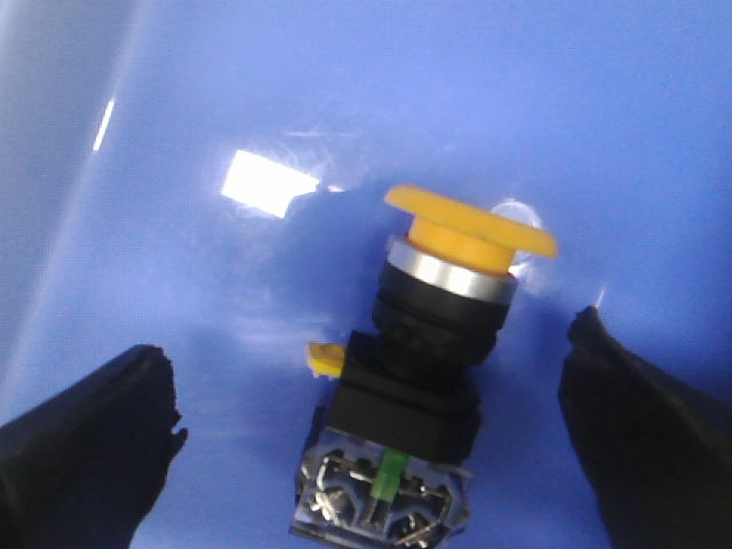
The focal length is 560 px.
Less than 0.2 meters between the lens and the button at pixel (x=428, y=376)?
yes
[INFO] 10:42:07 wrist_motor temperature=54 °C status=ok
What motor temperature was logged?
54 °C
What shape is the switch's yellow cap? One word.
Round
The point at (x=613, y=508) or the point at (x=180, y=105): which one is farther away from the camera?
the point at (x=180, y=105)
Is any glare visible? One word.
Yes
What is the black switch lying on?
The black switch is lying on a smooth blue surface.
